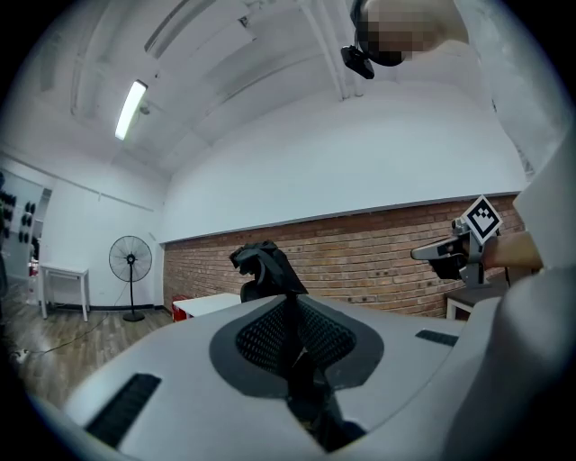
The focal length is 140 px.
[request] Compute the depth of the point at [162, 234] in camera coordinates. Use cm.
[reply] 215.6 cm
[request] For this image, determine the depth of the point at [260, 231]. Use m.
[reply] 1.335 m
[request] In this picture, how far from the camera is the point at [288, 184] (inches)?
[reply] 46.1 in
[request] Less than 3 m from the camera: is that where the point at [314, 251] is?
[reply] Yep
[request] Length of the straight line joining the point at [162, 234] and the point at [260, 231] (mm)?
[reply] 2414 mm
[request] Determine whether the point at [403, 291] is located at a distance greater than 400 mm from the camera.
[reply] Yep
